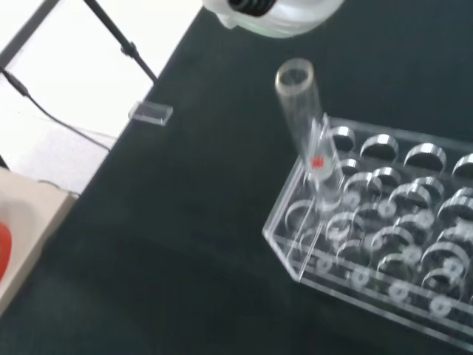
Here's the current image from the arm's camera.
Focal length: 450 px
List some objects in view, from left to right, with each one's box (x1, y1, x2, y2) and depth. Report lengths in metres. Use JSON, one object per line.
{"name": "red object", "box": [0, 223, 12, 280], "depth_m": 0.410}
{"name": "black tripod", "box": [84, 0, 157, 82], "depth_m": 1.063}
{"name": "small clear plastic piece", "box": [129, 101, 173, 126], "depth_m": 0.438}

